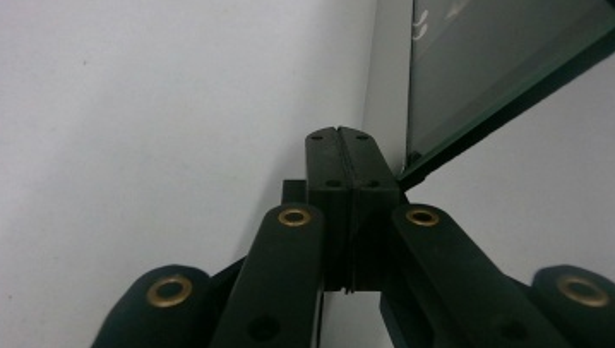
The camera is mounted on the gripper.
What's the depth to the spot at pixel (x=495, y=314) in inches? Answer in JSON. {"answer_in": 2.0}
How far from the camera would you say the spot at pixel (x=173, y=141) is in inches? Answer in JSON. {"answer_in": 4.6}
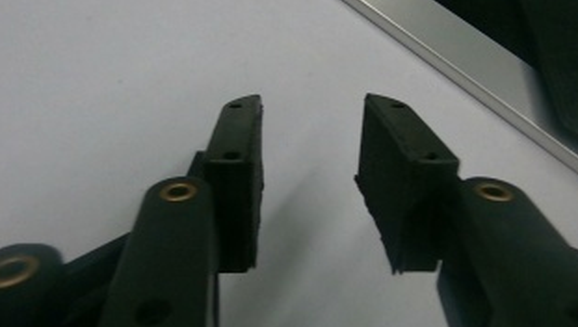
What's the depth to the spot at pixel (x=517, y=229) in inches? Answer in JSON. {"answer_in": 2.5}
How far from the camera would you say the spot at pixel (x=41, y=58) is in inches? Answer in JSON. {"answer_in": 5.5}
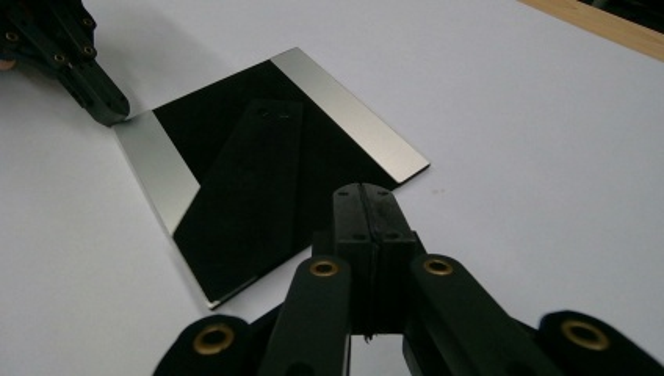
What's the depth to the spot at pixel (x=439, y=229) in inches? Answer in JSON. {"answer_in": 8.0}
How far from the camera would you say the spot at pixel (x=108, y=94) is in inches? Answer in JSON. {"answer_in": 9.1}
